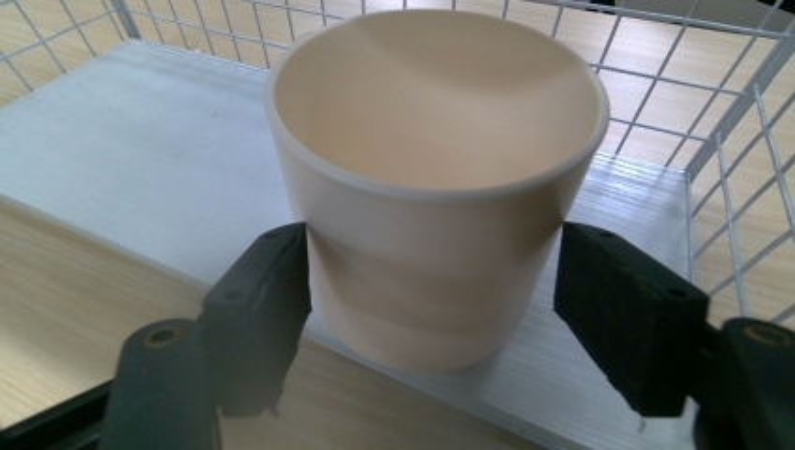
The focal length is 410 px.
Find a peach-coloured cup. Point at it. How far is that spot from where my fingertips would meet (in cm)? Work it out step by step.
Where the fingertips would meet: pixel (429, 248), depth ~ 11.2 cm
Peach-coloured cup: pixel (437, 109), depth ~ 16.2 cm
Forward = object depth - fingertip depth = 16.2 - 11.2 = 5.0 cm
Right of the fingertips ~ 0.7 cm
Down from the fingertips ~ -5.2 cm
Distance = sqrt(forward**2 + right**2 + down**2) = sqrt(5.0**2 + 0.7**2 + (-5.2)**2) = 7.2 cm
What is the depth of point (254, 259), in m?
0.080
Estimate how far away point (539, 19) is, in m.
0.377
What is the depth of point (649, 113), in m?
0.276
